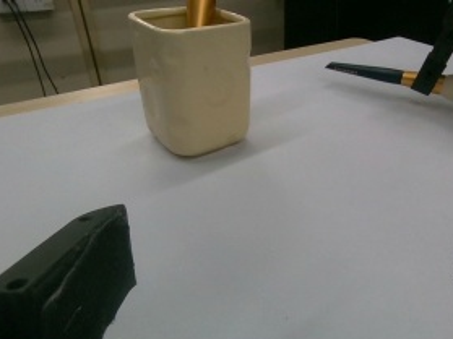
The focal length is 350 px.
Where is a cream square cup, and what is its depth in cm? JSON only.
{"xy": [194, 77], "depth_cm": 27.0}
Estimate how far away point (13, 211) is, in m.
0.26
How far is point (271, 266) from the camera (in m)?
0.22
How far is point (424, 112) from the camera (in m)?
0.41
